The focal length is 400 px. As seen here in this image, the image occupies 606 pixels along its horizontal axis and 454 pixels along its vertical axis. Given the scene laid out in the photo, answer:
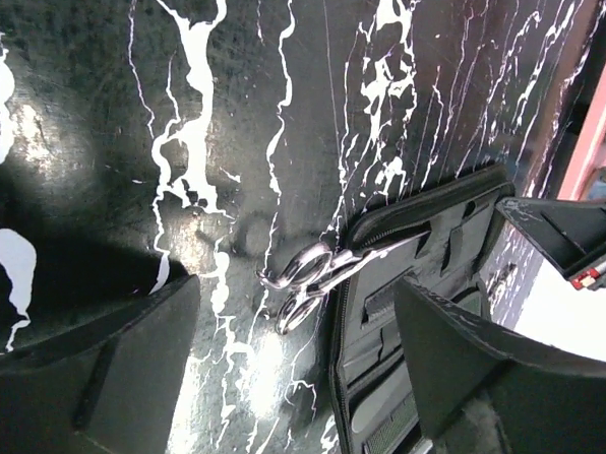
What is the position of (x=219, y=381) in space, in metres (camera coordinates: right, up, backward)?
(-0.039, -0.073, -0.184)

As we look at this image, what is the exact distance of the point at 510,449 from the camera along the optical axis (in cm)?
6.8

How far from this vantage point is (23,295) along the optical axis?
0.359 ft

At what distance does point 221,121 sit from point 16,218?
6.7 cm

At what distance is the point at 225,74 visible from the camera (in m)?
0.130

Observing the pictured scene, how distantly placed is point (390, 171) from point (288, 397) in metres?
0.146

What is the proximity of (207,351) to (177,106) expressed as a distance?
0.104 meters

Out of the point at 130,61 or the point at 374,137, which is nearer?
the point at 130,61

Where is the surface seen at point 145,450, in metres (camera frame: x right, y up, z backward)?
(-0.040, -0.056, -0.098)

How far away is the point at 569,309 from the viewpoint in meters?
0.739

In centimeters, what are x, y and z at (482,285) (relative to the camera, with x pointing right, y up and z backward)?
(18.3, -6.0, -40.3)

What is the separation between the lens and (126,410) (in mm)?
87

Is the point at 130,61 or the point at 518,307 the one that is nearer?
the point at 130,61

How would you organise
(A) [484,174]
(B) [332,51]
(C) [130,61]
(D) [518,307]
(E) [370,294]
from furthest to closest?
1. (D) [518,307]
2. (A) [484,174]
3. (E) [370,294]
4. (B) [332,51]
5. (C) [130,61]

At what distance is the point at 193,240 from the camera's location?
0.145 metres

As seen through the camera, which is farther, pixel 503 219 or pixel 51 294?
pixel 503 219

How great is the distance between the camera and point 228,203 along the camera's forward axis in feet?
0.494

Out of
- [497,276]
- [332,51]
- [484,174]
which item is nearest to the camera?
[332,51]

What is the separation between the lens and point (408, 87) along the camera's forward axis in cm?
20.8

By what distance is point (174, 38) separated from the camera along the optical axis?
0.115 metres

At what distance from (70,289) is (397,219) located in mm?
168

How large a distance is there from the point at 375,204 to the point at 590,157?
415 mm

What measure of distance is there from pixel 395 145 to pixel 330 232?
0.061 meters
